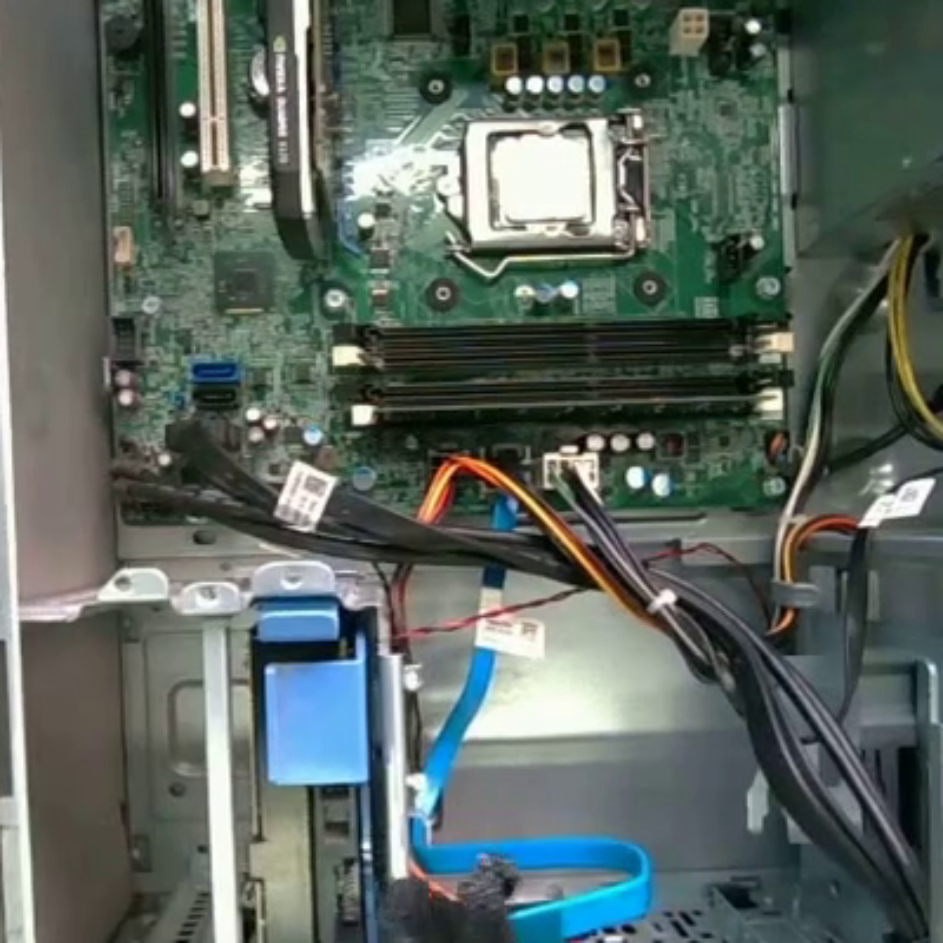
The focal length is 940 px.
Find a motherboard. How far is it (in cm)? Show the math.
Pixel: (430, 218)
Opposite edges: (111, 244), (783, 244)
Size in the image = 783 - 111 = 672 px
True size ≈ 24.1 cm
Distance from the camera = focal length × true size / size in the image = 940 × 24.1 / 672 = 33.7 cm
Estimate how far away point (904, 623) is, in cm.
26.8
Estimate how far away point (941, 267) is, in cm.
34.7
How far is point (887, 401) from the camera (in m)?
0.35
